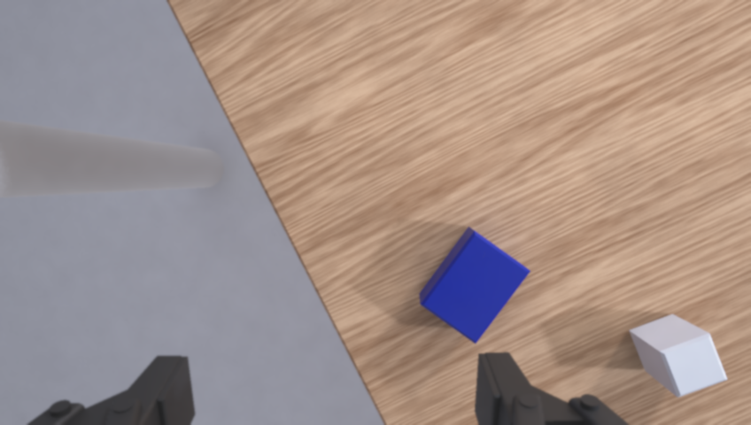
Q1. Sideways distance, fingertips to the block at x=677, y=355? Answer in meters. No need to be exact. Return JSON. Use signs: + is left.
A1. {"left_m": -0.16}

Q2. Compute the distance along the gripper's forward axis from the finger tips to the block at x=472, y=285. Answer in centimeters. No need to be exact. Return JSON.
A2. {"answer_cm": 11}

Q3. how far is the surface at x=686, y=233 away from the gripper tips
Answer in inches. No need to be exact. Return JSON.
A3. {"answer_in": 9}

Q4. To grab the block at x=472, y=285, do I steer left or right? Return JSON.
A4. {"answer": "right"}

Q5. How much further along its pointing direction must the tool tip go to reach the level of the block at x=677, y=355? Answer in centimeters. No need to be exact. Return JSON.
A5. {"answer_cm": 9}

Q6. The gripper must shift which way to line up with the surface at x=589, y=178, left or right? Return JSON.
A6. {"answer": "right"}

